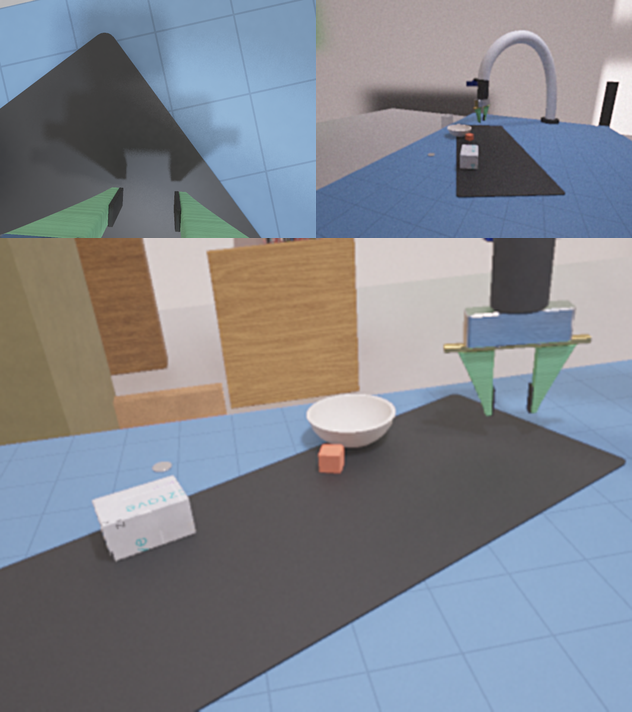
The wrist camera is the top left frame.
- Let me know the depth of the spot at x=71, y=161. No need to be exact. Tell me briefly.
- The camera is separated from the spot at x=71, y=161 by 7 inches.
- what depth is the spot at x=272, y=197 at
No need to be exact. Tell me briefly.
- The camera is separated from the spot at x=272, y=197 by 7 inches.
- From the camera's point of view, is the spot at x=290, y=128 more than 3 inches away?
- Yes.
- What's the camera's distance to the spot at x=61, y=0? No need to be exact. Tell me briefly.
- From where the picture was taken, the spot at x=61, y=0 is about 7 inches away.
- If I'm looking through this camera, how far away is the spot at x=119, y=138? No need to be exact. Tell me briefly.
- Looking through the camera, the spot at x=119, y=138 is about 7 inches away.
- In this picture, how far from the camera is the spot at x=167, y=236? No need to be exact. Tell me briefly.
- The distance from the camera to the spot at x=167, y=236 is 7 inches.
